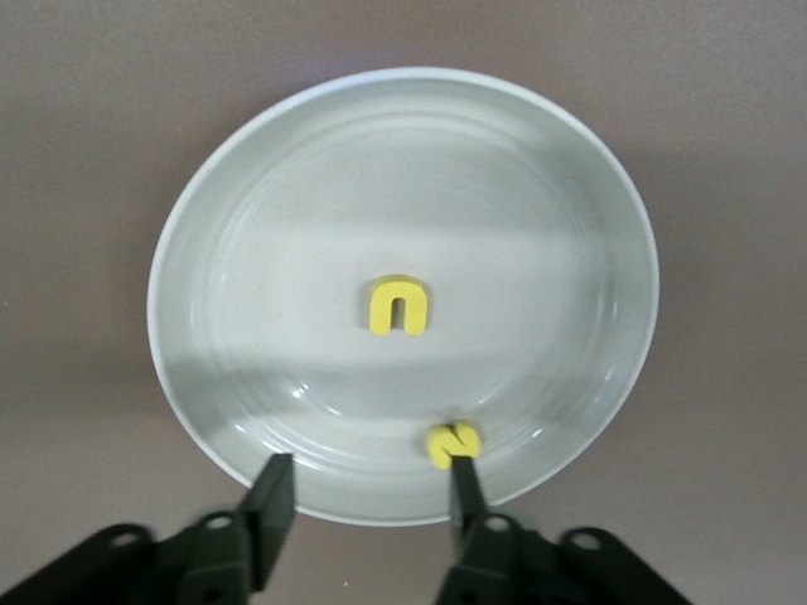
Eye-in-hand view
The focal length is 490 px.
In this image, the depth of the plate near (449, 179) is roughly 18.7 centimetres.
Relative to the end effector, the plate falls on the right.
